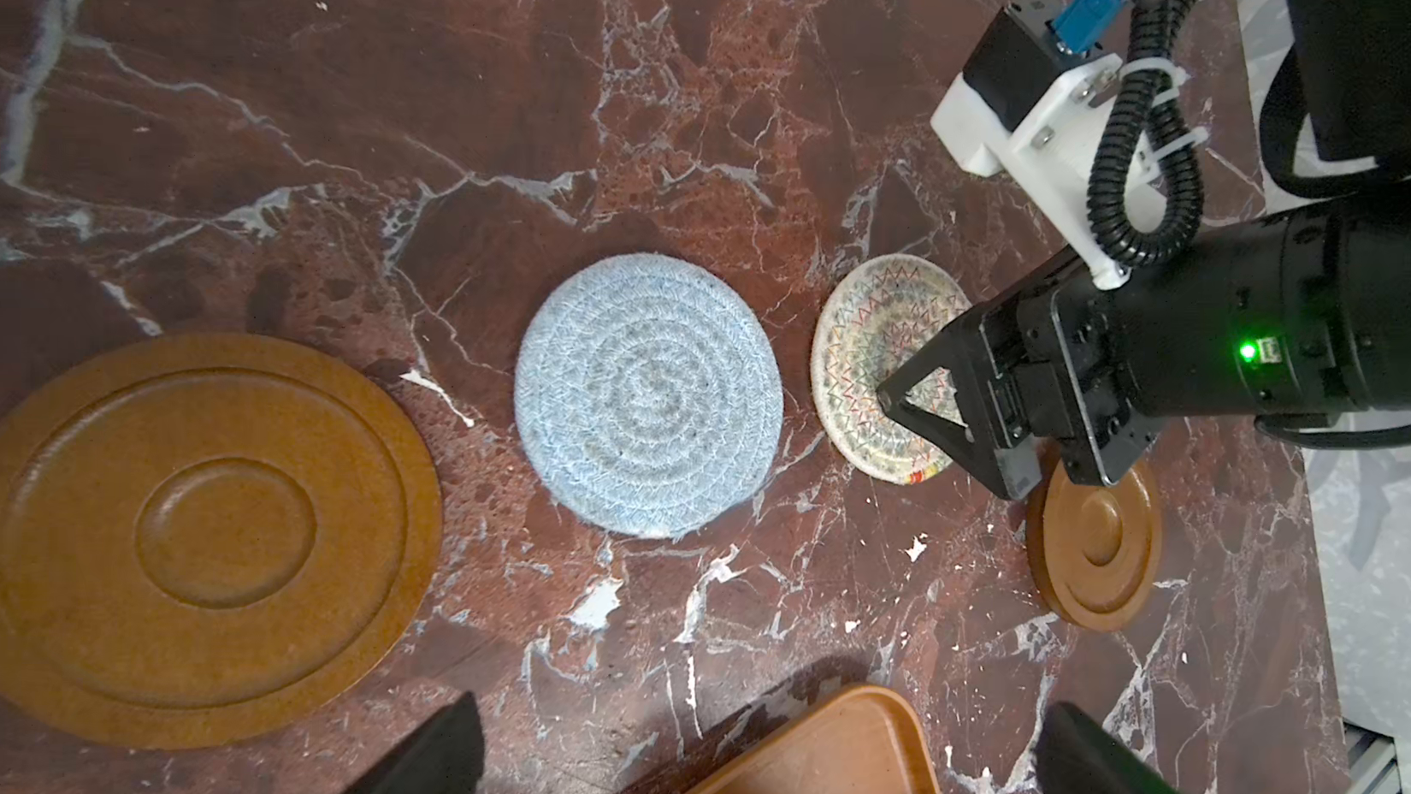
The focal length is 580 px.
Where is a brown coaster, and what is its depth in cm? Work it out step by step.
Position in the image: (192, 530)
Endpoints: (149, 341), (233, 739)
Size in the image = sqrt((233 - 149)^2 + (739 - 341)^2) = 407 px
Real size ≈ 10.8 cm
Depth = focal length * real size / size in the image = 580 * 10.8 / 407 = 15.4 cm
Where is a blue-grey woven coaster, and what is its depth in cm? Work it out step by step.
Position in the image: (649, 387)
Endpoints: (584, 271), (709, 521)
Size in the image = sqrt((709 - 584)^2 + (521 - 271)^2) = 280 px
Real size ≈ 10.4 cm
Depth = focal length * real size / size in the image = 580 * 10.4 / 280 = 21.5 cm
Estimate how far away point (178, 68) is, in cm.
17.4
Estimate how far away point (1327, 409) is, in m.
0.162
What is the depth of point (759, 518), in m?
0.252
